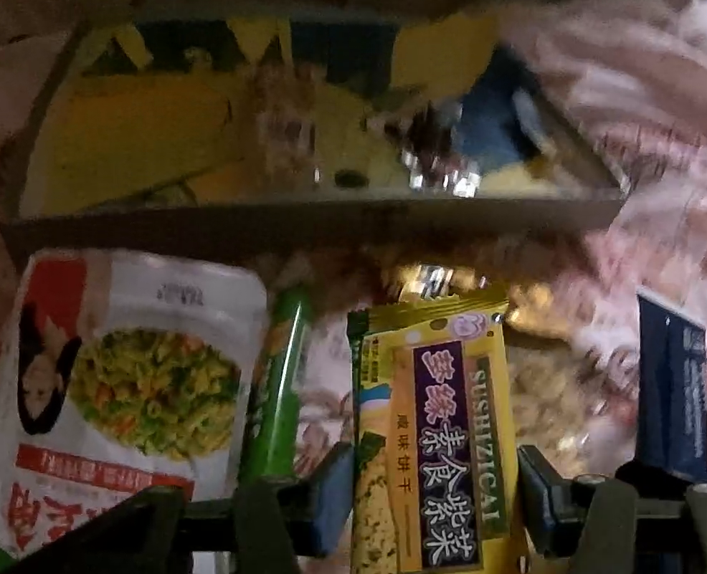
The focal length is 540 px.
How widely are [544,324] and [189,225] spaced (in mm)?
173

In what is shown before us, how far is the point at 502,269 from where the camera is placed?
280 millimetres

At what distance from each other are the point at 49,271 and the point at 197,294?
0.203 feet

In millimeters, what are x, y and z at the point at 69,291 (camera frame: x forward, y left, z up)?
(169, 101, 0)

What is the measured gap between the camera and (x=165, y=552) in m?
0.074

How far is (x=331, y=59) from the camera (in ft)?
1.347

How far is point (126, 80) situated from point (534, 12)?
1.445 ft

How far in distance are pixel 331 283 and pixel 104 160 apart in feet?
0.521

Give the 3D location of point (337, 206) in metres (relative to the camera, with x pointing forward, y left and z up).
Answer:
(0.244, 0.008, 0.037)

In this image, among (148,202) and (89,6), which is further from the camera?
(89,6)

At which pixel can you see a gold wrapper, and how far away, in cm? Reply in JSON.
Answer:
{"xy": [430, 279], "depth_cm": 24.7}

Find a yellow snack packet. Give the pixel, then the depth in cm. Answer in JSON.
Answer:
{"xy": [430, 405], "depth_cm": 13.7}

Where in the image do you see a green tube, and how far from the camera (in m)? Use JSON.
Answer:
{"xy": [280, 398], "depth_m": 0.201}

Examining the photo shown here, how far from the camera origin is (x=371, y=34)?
16.75 inches

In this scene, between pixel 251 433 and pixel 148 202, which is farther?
pixel 148 202

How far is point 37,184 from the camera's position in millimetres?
245

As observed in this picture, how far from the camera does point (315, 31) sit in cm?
41.4

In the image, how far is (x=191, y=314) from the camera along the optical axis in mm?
169

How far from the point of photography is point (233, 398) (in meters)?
0.165

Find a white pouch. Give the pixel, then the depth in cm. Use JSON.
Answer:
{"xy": [122, 390], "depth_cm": 15.6}

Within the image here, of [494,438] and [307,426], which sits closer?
[494,438]

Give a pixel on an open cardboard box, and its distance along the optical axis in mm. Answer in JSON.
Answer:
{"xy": [315, 222], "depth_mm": 248}
